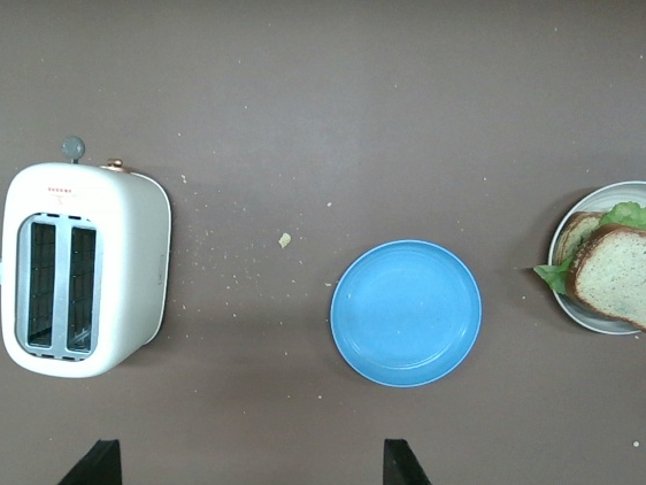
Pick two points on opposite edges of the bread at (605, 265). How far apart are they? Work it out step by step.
Real size ≈ 11.4 cm
Edges: (605, 224), (605, 316)
Apparent size = 316 - 224 = 92 px
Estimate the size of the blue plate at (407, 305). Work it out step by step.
Real size ≈ 19.7 cm
Edges: (331, 313), (481, 313)
Apparent size = 481 - 331 = 150 px
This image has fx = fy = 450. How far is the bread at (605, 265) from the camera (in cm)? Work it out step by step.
Depth = focal length × real size / apparent size = 450 × 11.4 / 92 = 55.8 cm
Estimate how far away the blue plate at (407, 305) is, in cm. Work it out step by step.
Depth = focal length × real size / apparent size = 450 × 19.7 / 150 = 59.1 cm
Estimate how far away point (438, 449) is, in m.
0.64
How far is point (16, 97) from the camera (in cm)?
58.1
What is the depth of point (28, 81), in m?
0.58
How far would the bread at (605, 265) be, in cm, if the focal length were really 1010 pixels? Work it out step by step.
Depth = focal length × real size / apparent size = 1010 × 11.4 / 92 = 125.2 cm
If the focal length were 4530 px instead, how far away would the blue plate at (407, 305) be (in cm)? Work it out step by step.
Depth = focal length × real size / apparent size = 4530 × 19.7 / 150 = 594.9 cm
